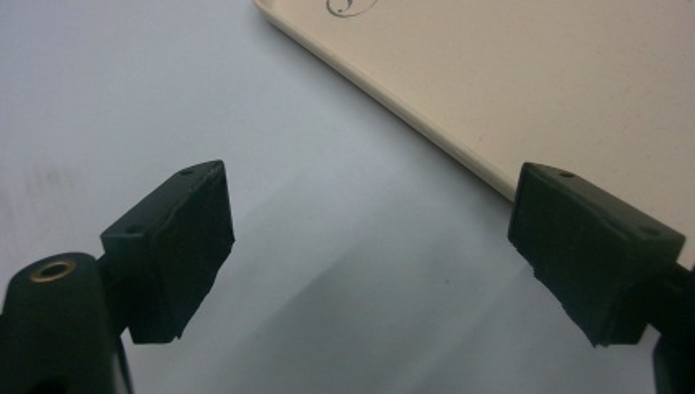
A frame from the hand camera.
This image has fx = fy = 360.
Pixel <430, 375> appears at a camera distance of 103 millimeters.
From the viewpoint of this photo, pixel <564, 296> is 80 millimeters away.
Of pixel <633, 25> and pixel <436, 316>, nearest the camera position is pixel <436, 316>.
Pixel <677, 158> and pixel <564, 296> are 81 millimeters apart.
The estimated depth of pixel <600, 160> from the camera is 123 millimeters.
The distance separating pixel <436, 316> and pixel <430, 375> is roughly 17 millimeters.
